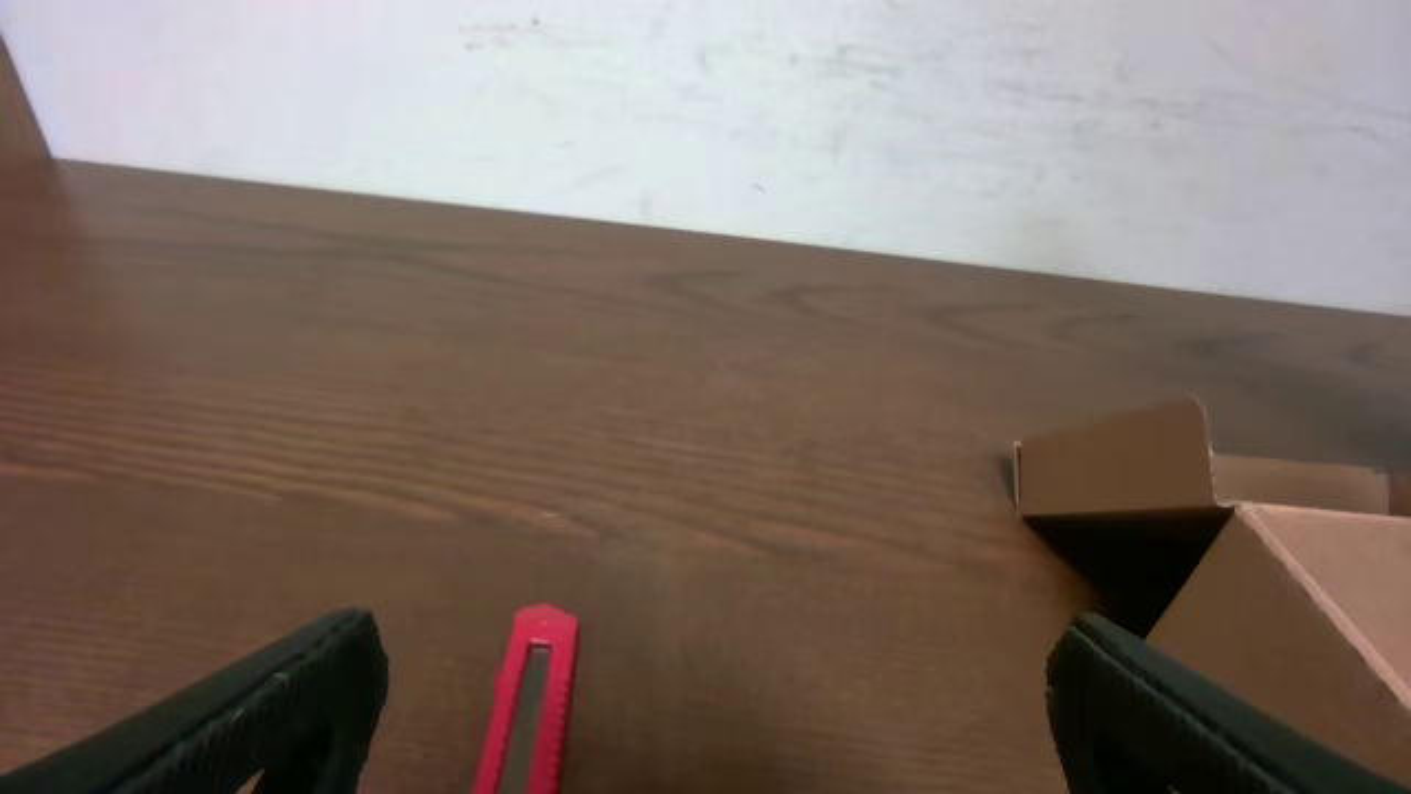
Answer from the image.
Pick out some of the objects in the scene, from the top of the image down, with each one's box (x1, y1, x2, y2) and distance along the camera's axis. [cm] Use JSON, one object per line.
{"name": "brown cardboard box", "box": [1014, 399, 1411, 785], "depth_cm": 20.0}
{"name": "red utility knife", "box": [474, 604, 578, 794], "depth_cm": 23.1}

